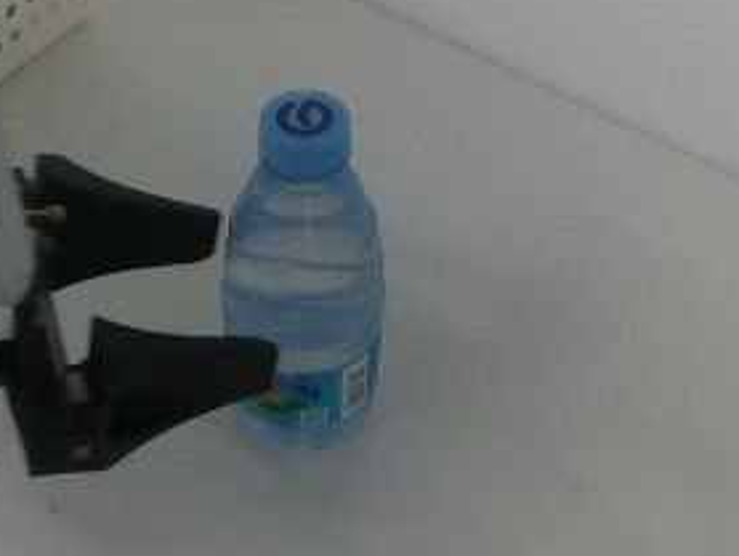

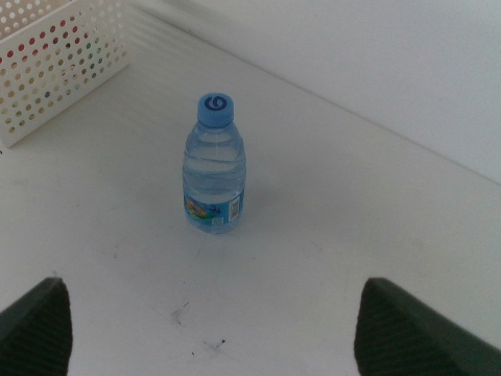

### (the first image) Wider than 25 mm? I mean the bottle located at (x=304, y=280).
Yes

